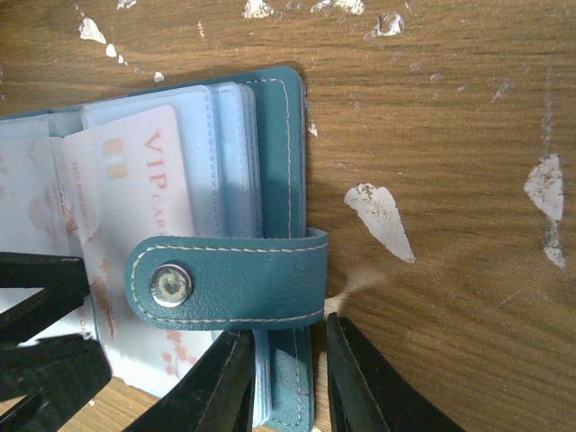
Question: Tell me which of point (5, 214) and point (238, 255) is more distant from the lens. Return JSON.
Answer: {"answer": "point (5, 214)"}

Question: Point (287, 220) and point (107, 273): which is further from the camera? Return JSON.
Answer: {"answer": "point (107, 273)"}

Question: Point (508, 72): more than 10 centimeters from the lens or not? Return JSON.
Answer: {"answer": false}

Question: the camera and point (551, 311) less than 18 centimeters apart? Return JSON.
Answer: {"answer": true}

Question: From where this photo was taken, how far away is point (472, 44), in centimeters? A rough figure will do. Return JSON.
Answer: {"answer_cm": 7}

